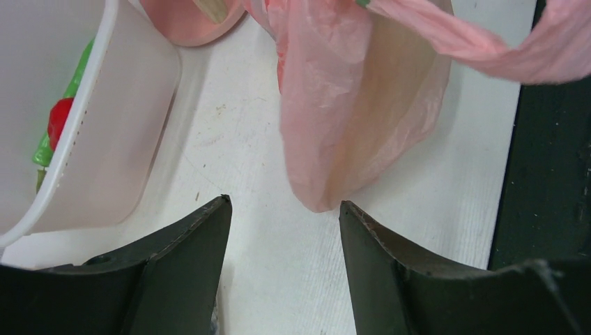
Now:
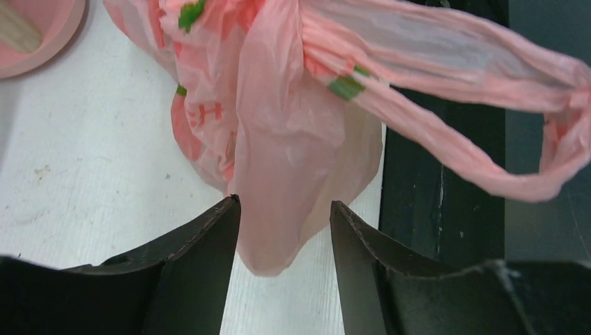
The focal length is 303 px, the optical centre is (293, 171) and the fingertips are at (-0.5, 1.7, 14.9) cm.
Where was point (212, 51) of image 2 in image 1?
out of view
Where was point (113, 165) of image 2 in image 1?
[266, 103]
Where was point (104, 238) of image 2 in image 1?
[257, 157]
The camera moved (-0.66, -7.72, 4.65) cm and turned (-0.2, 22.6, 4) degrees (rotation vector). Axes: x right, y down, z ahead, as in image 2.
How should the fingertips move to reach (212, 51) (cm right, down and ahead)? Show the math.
Match in image 1: out of view, so can't triangulate
Estimated depth ≈ 13.5 cm
Right of the camera = (x − centre x) × depth ÷ focal length = (212 − 293) × 13.5 ÷ 303 = -3.6 cm
Down from the camera = (y − centre y) × depth ÷ focal length = (51 − 171) × 13.5 ÷ 303 = -5.3 cm
From the fingertips = (right, down, depth) − fingertips = (-3.6, -5.3, 13.5) − (-0.5, 1.7, 14.9) = (-3.1, -7.0, -1.4) cm
Between the fingers? no
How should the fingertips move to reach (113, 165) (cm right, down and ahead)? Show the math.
Match in image 1: (266, 103)
Lens distortion: small
Without the rotation = (266, 103) rotated by (0.2, -22.6, -4) degrees = (128, 100)
Shift in y = 100 − 165 = -65 px
Pixels from centre = 100 − 171 = -71 px
Depth = (focal length × move down − pixels from centre × move ahead) ÷ shift = (303 × (-7.72) − (-71) × 4.65) ÷ (-65) = (-2339.16 − (-330.15)) ÷ (-65) = -2009.01 ÷ (-65) = 30.9 cm
Right of the camera ≈ -18.7 cm
Down from the camera ≈ -0.6 cm
From the fingertips = (right, down, depth) − fingertips = (-18.7, -0.6, 30.9) − (-0.5, 1.7, 14.9) = (-18.2, -2.3, 16.0) cm
Between the fingers? no
